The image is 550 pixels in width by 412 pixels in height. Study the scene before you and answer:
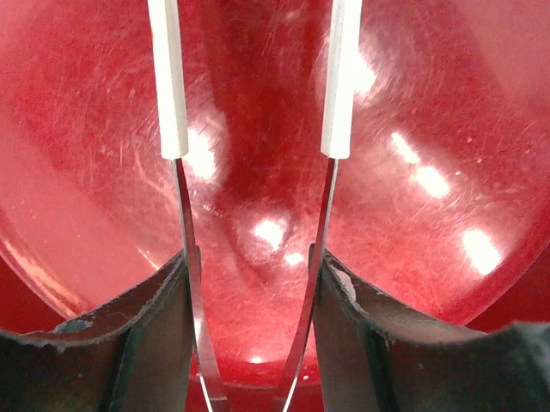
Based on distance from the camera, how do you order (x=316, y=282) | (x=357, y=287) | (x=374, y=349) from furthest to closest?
(x=316, y=282), (x=357, y=287), (x=374, y=349)

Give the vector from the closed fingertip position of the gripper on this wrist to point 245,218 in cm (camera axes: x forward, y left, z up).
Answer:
(2.1, 0.5, 1.3)

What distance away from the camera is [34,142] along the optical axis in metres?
0.158

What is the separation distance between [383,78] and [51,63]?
0.132m

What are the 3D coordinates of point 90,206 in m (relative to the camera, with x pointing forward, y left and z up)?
(0.170, 0.086, 0.000)

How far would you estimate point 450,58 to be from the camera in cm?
14.2

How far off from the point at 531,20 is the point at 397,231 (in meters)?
0.093

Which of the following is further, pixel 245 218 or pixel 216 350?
pixel 216 350

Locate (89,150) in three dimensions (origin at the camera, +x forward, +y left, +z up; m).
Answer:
(0.159, 0.081, 0.024)

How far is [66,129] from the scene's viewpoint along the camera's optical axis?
156 mm

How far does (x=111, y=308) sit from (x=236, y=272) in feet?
0.329

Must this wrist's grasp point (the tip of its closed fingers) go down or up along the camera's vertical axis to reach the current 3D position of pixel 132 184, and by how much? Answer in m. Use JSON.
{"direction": "up", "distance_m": 0.029}

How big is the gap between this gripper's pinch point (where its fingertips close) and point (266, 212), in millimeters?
26

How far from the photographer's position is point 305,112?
15.1cm

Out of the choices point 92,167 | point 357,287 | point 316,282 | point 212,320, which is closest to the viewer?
point 357,287

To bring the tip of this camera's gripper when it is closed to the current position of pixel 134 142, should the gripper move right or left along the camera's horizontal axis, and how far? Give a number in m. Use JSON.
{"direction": "left", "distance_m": 0.052}

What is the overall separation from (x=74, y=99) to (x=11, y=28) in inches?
1.32

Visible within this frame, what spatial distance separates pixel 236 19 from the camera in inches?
5.42

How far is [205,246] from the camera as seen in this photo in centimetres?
17.6

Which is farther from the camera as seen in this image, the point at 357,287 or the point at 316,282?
the point at 316,282

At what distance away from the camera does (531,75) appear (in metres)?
0.144

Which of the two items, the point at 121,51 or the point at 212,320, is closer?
the point at 121,51

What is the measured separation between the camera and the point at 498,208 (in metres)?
0.165

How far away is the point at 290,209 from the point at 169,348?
0.092 meters

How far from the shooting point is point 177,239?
0.175 metres

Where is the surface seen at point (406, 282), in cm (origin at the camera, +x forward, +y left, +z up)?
(18.1, -6.3, -3.7)

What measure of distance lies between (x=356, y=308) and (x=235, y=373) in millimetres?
149
